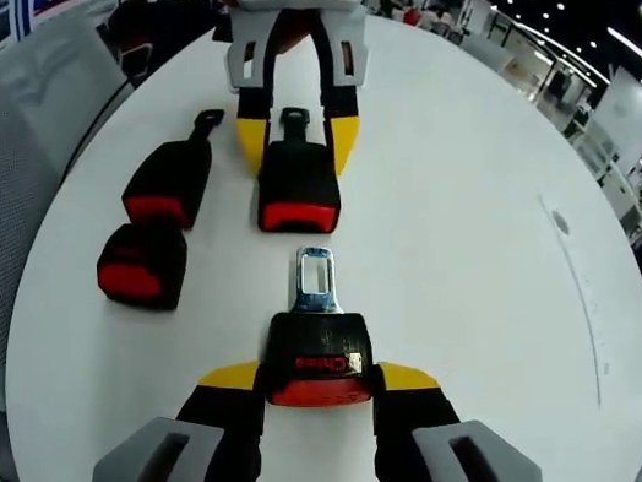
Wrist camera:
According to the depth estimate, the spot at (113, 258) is 10.8 cm from the camera.
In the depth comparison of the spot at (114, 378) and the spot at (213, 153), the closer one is the spot at (114, 378).
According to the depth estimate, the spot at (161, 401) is 10.3 cm from the camera.
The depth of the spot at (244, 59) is 14.1 cm.
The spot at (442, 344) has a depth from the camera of 14.8 cm.
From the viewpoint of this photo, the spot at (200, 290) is 14.3 cm away.
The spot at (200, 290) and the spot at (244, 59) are 15.6 cm apart.
